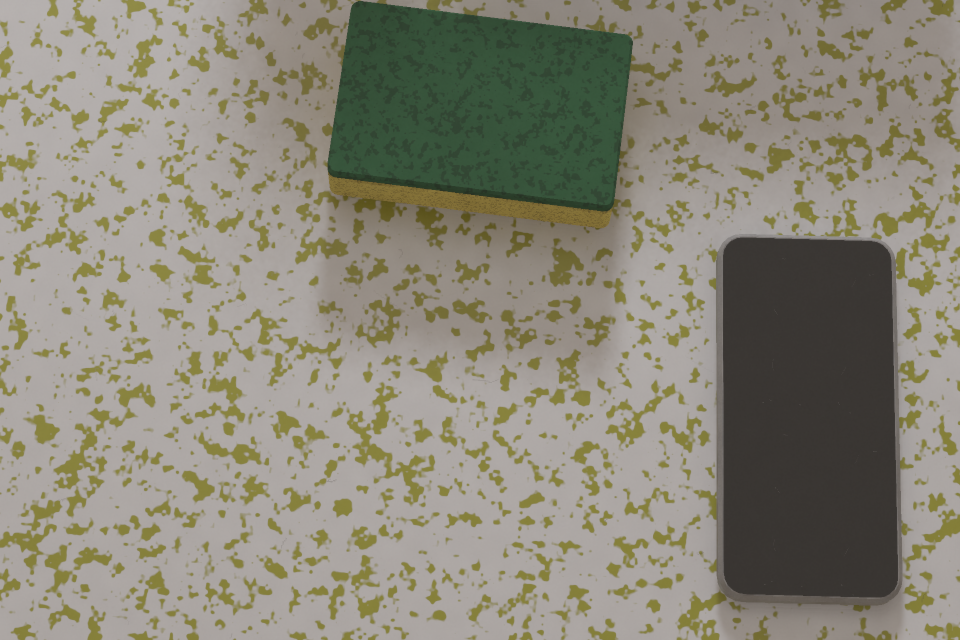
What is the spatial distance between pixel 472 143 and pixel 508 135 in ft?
0.048

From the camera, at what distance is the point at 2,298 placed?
1005mm

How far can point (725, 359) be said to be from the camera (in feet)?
3.267

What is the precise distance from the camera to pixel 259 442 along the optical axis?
992mm

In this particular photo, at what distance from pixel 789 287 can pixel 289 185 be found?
0.204m

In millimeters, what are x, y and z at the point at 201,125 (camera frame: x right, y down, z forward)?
(-112, -79, 1026)

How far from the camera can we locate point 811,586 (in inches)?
38.27

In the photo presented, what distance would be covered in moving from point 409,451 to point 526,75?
6.12 inches

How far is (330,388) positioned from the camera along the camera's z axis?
0.998m

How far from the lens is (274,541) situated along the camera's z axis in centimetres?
98.1

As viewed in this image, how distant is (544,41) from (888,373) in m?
0.189

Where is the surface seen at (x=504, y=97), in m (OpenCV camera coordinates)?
(0.010, -0.088, 1.002)

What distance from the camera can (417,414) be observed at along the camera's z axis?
99.6cm

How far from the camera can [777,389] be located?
3.258ft
